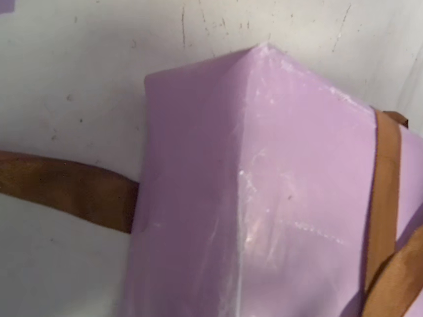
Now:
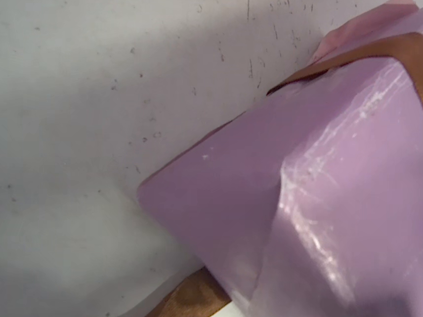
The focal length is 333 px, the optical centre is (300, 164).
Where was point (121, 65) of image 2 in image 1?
[59, 114]
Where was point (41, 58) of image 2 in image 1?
out of view
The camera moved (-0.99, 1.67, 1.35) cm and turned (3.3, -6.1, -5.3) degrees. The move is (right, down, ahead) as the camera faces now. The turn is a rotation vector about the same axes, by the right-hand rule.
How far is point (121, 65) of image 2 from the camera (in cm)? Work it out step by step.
Match in image 1: (59, 114)
Lens distortion: small, but non-square pixels can throw off triangulation
Depth: about 12.6 cm
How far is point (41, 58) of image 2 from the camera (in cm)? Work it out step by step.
Match in image 1: out of view, so can't triangulate
Depth: about 11.1 cm
